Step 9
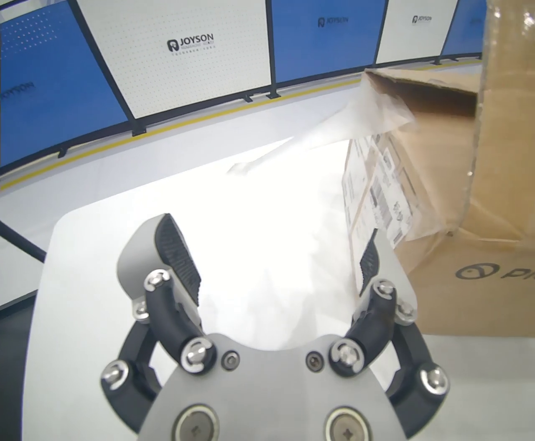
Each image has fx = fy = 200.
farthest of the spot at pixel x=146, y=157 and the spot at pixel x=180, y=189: The spot at pixel x=146, y=157
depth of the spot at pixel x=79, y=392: 176mm
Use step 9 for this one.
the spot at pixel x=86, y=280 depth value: 254mm
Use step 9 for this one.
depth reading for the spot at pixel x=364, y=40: 2145mm
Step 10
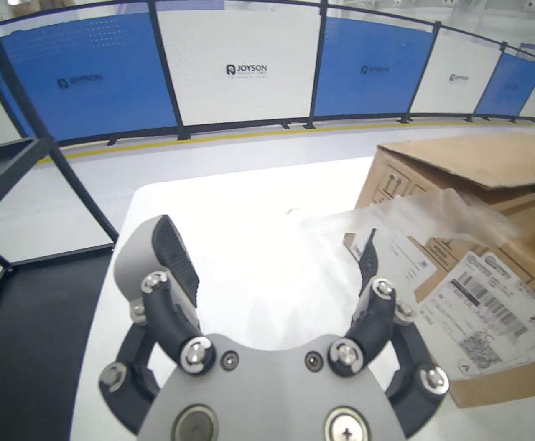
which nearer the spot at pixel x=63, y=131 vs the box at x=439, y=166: The box at x=439, y=166
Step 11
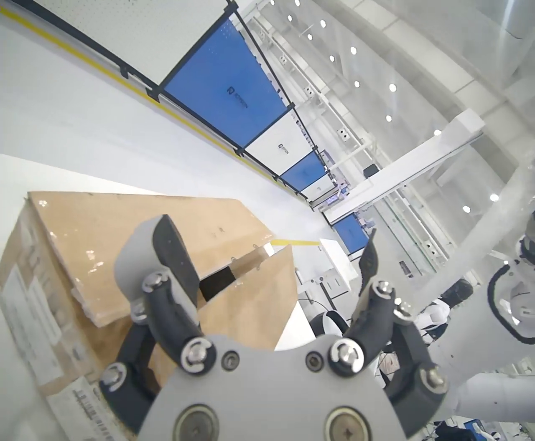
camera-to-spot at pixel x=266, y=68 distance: 2557mm
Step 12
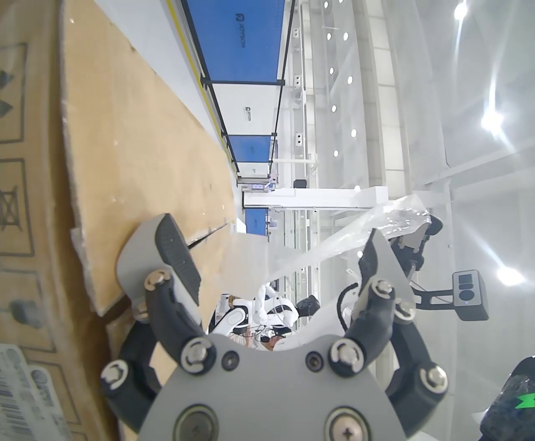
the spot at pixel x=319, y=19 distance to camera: 6570mm
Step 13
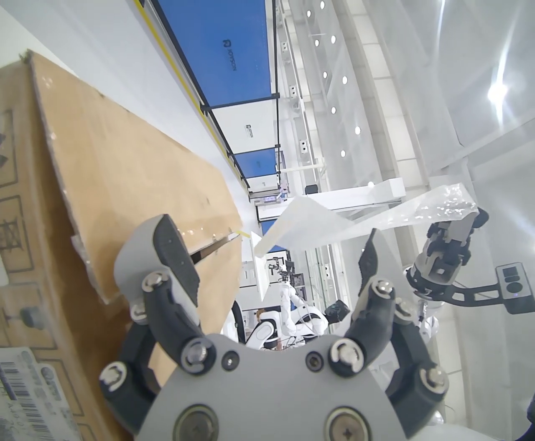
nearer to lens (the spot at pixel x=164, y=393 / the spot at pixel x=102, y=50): The spot at pixel x=164, y=393
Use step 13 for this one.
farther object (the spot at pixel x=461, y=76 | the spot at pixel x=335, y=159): The spot at pixel x=335, y=159
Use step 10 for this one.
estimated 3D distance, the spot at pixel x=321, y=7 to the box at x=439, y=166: 2412mm
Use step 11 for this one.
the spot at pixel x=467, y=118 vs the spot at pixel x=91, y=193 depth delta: 3638mm
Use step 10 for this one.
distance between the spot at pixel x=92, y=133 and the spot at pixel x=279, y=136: 1875mm
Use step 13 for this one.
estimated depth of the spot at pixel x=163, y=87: 1775mm
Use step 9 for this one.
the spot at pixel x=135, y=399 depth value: 57mm
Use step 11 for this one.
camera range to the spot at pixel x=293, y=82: 6397mm
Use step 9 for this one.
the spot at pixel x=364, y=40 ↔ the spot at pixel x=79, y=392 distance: 3209mm
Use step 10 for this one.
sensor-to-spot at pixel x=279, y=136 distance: 2184mm
